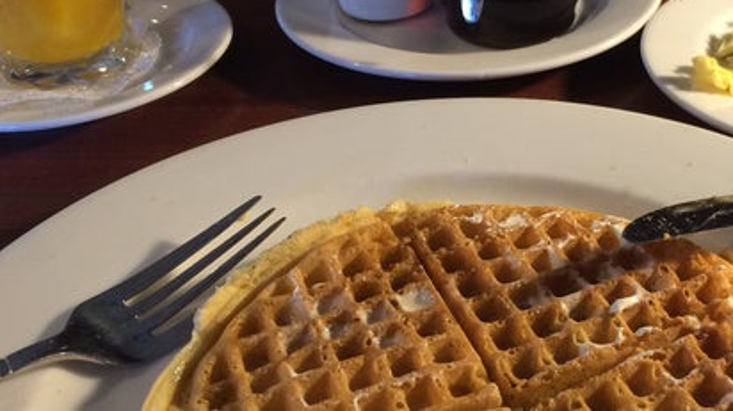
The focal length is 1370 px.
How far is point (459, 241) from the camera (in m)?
0.38
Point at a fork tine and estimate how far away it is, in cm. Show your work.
Position in the image: (178, 255)
Opposite edges: (104, 294), (260, 198)
Apparent span = √((260 - 104)² + (294 - 198)²) = 183 px
True span ≈ 5.0 cm
Distance from the camera = focal length × true span / apparent span = 1370 × 5.0 / 183 = 37.4 cm
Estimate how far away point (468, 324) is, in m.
0.36
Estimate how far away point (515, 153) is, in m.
0.41
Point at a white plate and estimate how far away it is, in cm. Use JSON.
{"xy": [171, 68], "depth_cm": 48.0}
